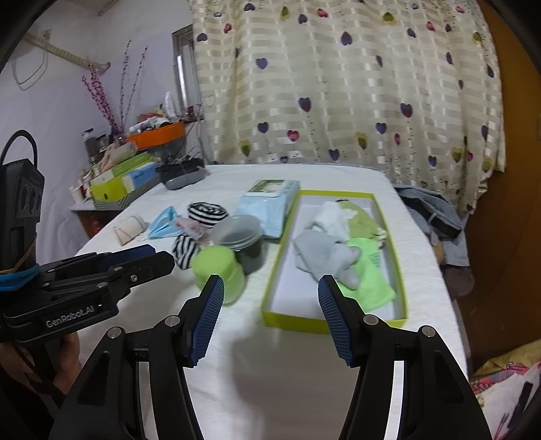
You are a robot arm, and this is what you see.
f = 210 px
In this image, point 386,82 is behind the green box at 299,322 by roughly 13.9 inches.
Along the camera's viewing axis, point 150,179 is 27.0 inches out.
From the viewpoint of this photo, point 255,72 is 24.9 inches away.
Point 336,289 and point 385,254 differ in depth, and the closer of them is point 336,289.
The range from the camera to point 226,338 is 8.0 inches.
From where the picture was taken, point 397,78 is about 21.6 inches away.
